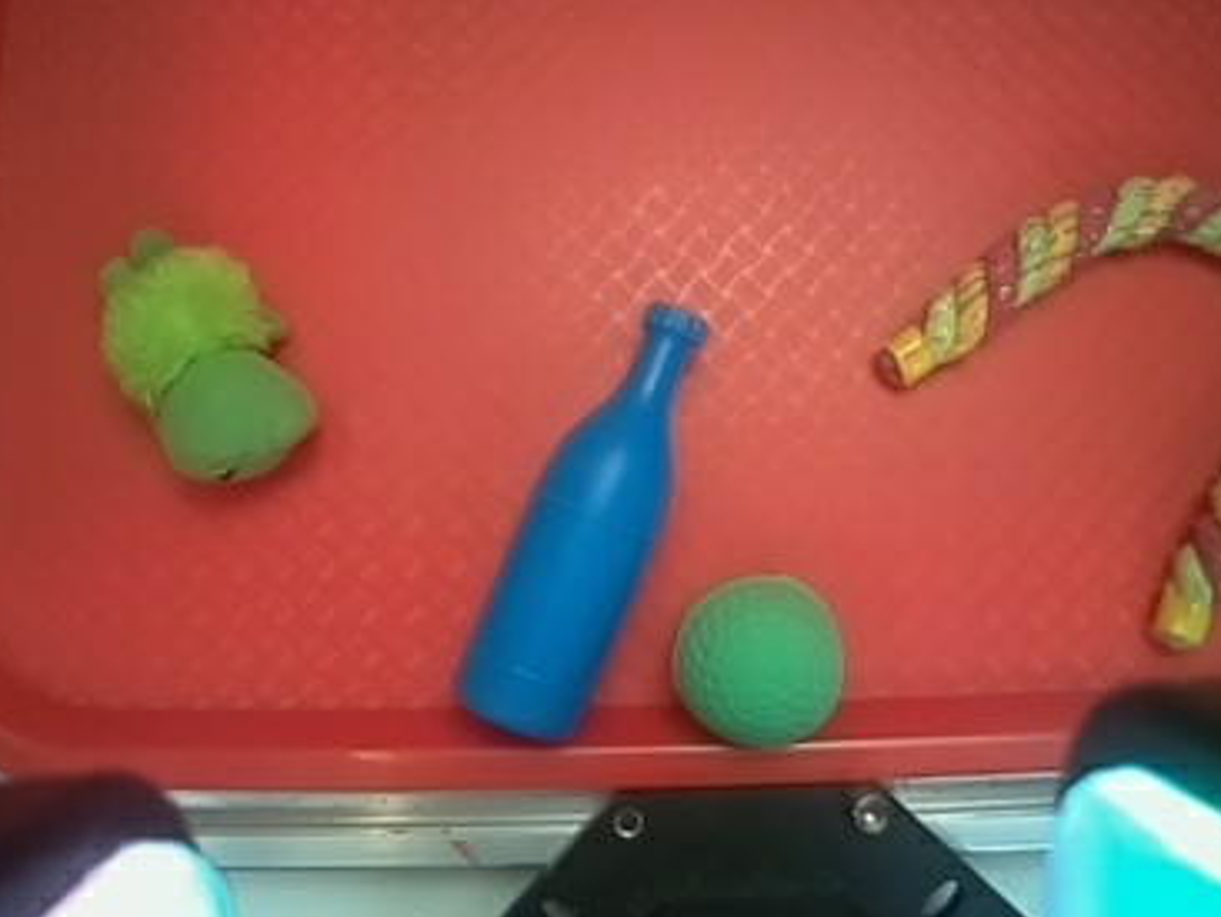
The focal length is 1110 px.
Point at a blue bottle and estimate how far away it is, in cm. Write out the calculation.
Location: (578, 558)
Edges: (505, 728), (684, 311)
Span in the image = √((684 - 505)² + (728 - 311)²) = 454 px
Actual span ≈ 11.0 cm
Depth = focal length × actual span / span in the image = 1110 × 11.0 / 454 = 26.9 cm
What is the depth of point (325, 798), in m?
0.27
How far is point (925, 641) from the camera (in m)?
0.29
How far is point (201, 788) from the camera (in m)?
0.27
